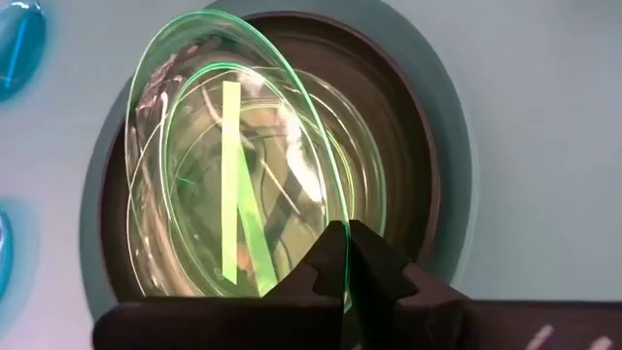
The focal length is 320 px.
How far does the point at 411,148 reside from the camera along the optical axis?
0.446ft

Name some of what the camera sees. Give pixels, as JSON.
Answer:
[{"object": "clear green plate", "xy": [234, 195]}]

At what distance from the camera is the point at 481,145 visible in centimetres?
16.2

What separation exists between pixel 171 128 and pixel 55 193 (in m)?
0.217

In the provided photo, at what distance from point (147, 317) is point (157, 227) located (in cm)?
14.9

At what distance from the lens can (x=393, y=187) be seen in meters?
0.136

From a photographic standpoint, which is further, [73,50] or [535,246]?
[73,50]

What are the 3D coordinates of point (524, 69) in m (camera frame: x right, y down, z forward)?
(0.109, -0.057, 0.162)

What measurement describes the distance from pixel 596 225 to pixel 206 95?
0.635 ft

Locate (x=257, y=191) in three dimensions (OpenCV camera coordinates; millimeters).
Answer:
(-27, 6, 148)

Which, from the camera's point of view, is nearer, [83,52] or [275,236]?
[275,236]

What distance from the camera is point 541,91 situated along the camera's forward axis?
6.17 inches

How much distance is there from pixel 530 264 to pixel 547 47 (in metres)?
0.110

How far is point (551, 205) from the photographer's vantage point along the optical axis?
0.146m

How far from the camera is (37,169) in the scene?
320 millimetres

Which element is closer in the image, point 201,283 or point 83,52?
point 201,283

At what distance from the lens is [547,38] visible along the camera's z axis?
0.527 feet

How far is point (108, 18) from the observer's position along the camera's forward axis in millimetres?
324
